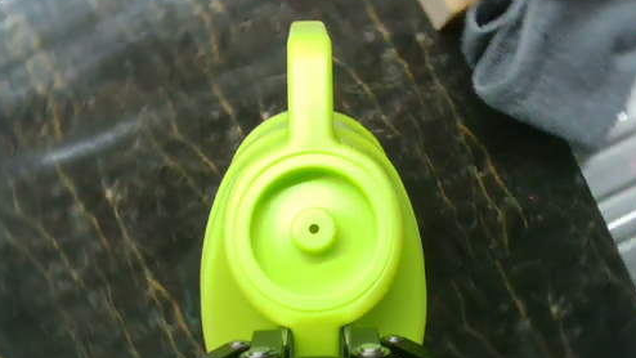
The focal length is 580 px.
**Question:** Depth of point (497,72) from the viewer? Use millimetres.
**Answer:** 434

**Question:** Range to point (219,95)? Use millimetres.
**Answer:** 482

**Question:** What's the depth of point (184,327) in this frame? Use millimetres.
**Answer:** 493

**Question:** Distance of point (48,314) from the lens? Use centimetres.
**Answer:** 49.1

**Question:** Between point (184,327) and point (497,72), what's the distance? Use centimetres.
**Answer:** 32.6

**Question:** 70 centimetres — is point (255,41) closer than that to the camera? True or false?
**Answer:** true

